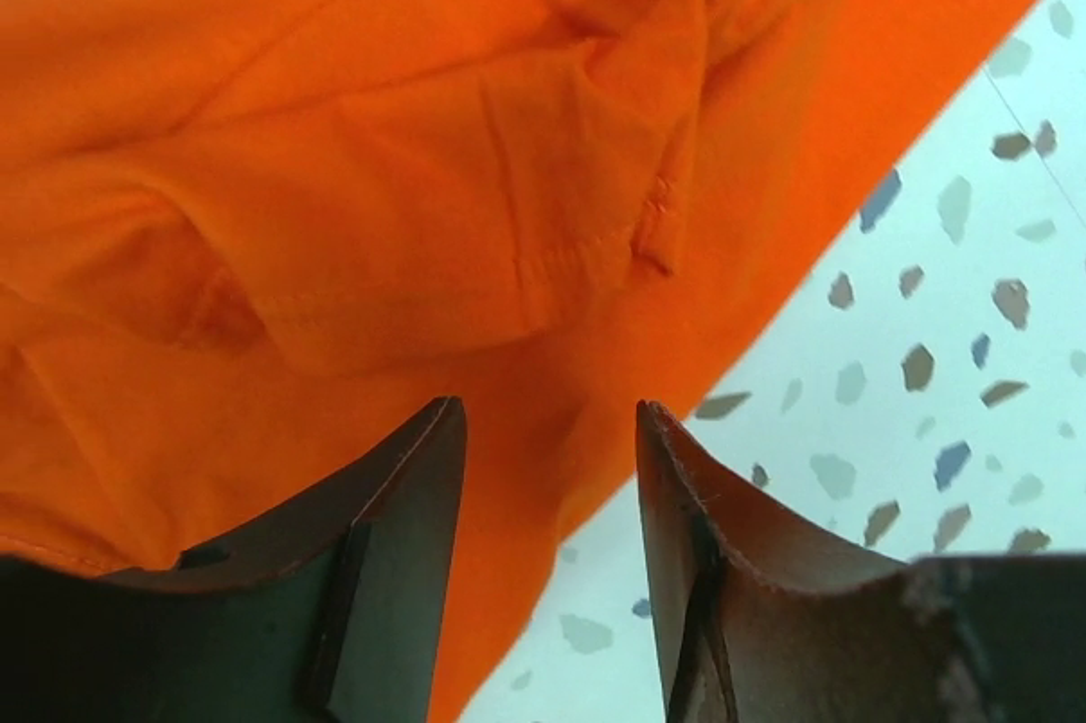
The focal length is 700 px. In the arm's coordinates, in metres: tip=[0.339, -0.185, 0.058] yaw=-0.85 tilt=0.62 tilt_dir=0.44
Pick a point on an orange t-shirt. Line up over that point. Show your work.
Orange t-shirt: at (369, 139)
Spot straight below the gripper: (526, 354)
Gap right in the image ~ -0.036 m
Gap up in the image ~ 0.057 m
Image right, in the arm's axes = (cos(yaw), sin(yaw)) = (cos(-0.85), sin(-0.85)) = (0.660, -0.751)
Image up, in the arm's axes = (-sin(yaw), cos(yaw)) = (0.751, 0.660)
Move = gap right * image right + gap up * image up = -0.036 * (0.660, -0.751) + 0.057 * (0.751, 0.660) = (0.019, 0.065) m
Target = tip + move = (0.339, -0.185) + (0.019, 0.065) = (0.358, -0.120) m
Distance to move = sqrt(0.019**2 + 0.065**2) = 0.068 m
Already lined up (within 0.02 m)? 0.068 >= 0.02, so no
